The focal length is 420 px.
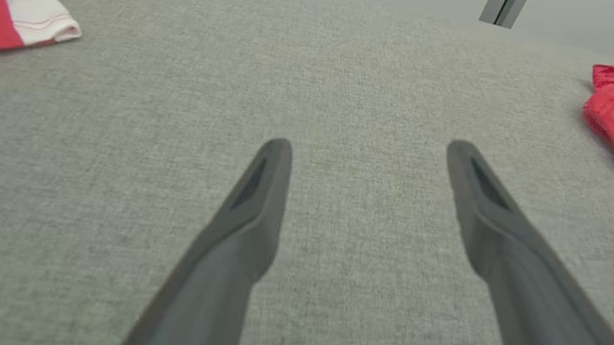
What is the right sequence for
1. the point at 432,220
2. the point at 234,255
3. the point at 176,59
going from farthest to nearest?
the point at 176,59 > the point at 432,220 > the point at 234,255

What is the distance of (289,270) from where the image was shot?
16.7 cm

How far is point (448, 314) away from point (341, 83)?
5.70 inches

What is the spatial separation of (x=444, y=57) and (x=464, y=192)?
0.24 m

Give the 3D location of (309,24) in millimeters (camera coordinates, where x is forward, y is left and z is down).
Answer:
(300, -2, -108)

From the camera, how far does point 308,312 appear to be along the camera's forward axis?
15.7cm

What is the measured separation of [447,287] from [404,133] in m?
0.09

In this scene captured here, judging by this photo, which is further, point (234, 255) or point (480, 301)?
point (480, 301)

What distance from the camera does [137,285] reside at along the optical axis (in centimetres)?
15.7

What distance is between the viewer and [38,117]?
0.655 ft

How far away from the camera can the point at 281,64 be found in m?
0.26

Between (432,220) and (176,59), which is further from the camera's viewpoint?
(176,59)

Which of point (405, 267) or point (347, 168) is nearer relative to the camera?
point (405, 267)

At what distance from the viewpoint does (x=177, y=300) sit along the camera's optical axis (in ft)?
0.24

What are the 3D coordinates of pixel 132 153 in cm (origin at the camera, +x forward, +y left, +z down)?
(19.3, 7.3, -0.9)

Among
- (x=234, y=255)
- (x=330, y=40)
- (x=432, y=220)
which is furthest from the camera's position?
(x=330, y=40)

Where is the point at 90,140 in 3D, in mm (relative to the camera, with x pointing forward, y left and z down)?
(194, 90, -14)

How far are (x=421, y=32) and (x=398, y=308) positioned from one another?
232mm

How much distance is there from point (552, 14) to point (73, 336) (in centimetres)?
77.2

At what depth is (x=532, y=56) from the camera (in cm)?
31.7

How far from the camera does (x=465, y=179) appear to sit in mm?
86

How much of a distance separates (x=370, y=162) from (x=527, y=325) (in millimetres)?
149

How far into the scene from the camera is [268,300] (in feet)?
0.52
